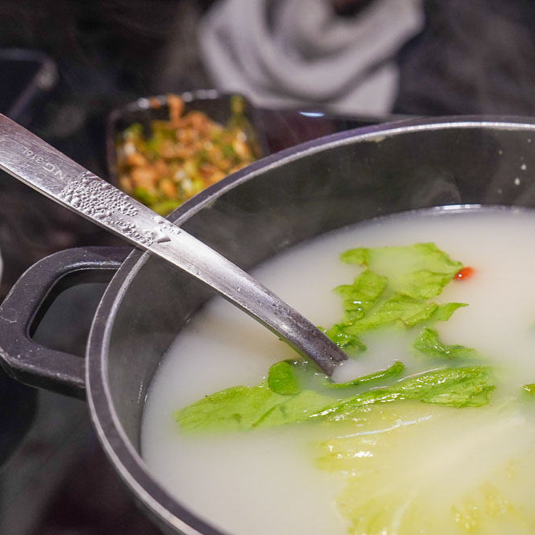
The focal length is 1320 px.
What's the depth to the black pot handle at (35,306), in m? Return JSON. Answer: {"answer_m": 0.438}
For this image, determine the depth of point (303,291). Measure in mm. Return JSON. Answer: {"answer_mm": 537}
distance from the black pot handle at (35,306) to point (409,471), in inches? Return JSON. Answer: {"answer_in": 5.4}
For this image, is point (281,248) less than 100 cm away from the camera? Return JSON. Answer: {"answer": true}
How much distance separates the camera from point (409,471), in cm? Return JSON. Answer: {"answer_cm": 44.7}
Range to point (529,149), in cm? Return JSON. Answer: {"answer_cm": 52.1}
